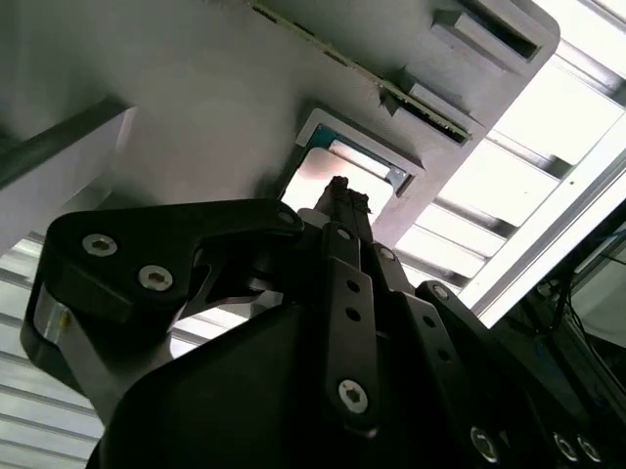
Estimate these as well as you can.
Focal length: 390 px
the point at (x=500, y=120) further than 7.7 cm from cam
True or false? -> True
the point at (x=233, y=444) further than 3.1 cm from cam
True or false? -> True
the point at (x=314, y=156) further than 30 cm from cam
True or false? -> False
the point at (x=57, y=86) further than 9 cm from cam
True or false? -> True
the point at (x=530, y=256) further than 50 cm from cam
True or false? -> False
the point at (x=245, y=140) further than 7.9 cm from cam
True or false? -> True
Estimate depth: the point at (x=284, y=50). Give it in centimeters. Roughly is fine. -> 16 cm
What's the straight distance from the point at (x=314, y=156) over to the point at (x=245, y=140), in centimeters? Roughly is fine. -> 4 cm
